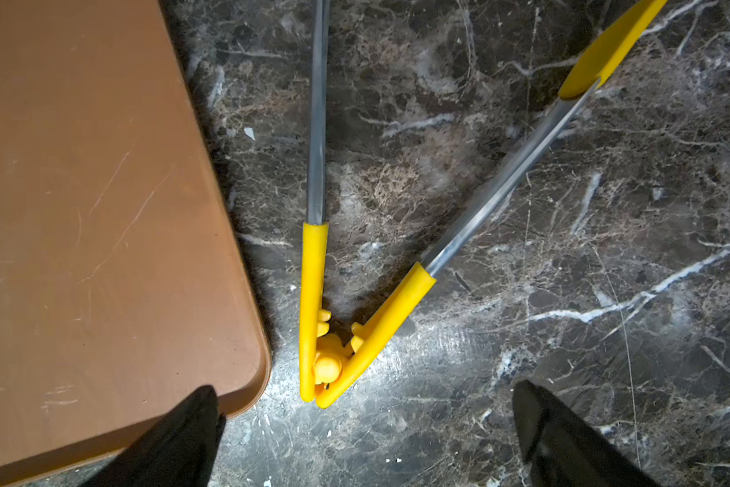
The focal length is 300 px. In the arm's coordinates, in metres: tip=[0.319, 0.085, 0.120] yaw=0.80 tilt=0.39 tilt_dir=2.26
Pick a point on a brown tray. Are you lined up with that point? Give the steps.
Brown tray: pixel (100, 310)
Going straight down, the gripper lands at: (362, 293)
Error right in the picture ≈ -0.166 m
Error up in the picture ≈ -0.007 m
Picture right, in the arm's axes = (cos(yaw), sin(yaw)) = (cos(0.80), sin(0.80)) = (0.697, 0.717)
Picture up, in the arm's axes = (-sin(yaw), cos(yaw)) = (-0.717, 0.697)
Move = error right × picture right + error up × picture up = -0.166 × (0.697, 0.717) + (-0.007) × (-0.717, 0.697) = (-0.111, -0.124) m
New position = tip + move = (0.319, 0.085) + (-0.111, -0.124) = (0.208, -0.039) m
Length of the move = √((-0.111)² + (-0.124)²) = 0.166 m
Lined up (within 0.02 m)? 0.166 ≥ 0.02, so no
